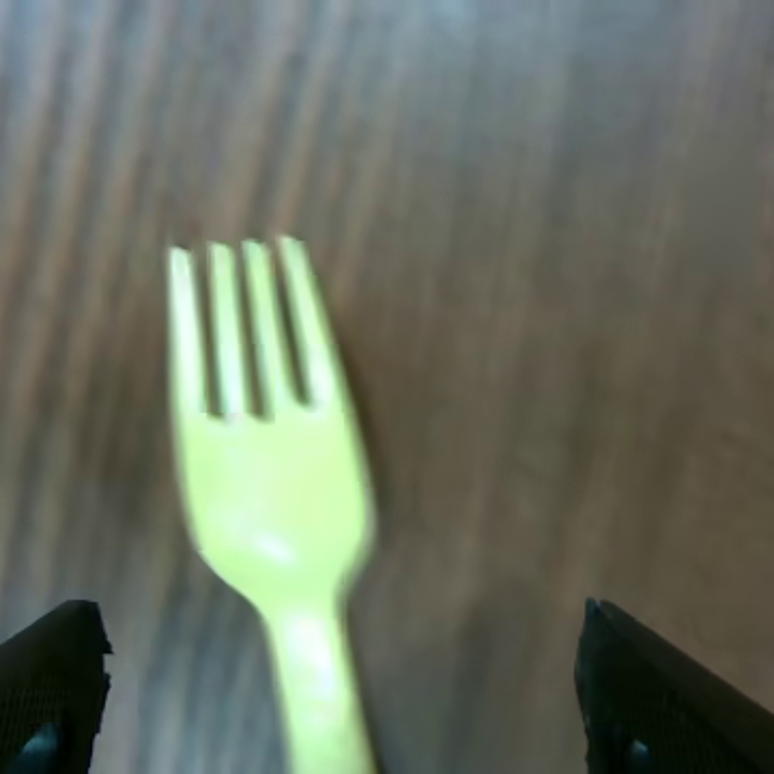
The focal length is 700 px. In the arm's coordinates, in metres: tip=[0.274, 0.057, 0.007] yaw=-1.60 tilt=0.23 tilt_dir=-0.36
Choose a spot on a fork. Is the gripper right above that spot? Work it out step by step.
Fork: pixel (269, 478)
Going straight down, the gripper lands at: (335, 597)
Offset right in the image ~ -0.010 m
Offset up in the image ~ 0.020 m
Image right, in the arm's axes = (cos(yaw), sin(yaw)) = (cos(-1.60), sin(-1.60)) = (-0.029, -1.000)
Image up, in the arm's axes = (-sin(yaw), cos(yaw)) = (1.000, -0.029)
Move = offset right * image right + offset up * image up = -0.010 * (-0.029, -1.000) + 0.020 * (1.000, -0.029) = (0.020, 0.009) m
New position = tip + move = (0.274, 0.057) + (0.020, 0.009) = (0.294, 0.066) m
Distance to move = sqrt(0.020**2 + 0.009**2) = 0.022 m
Lined up (within 0.02 m)? 0.022 >= 0.02, so no
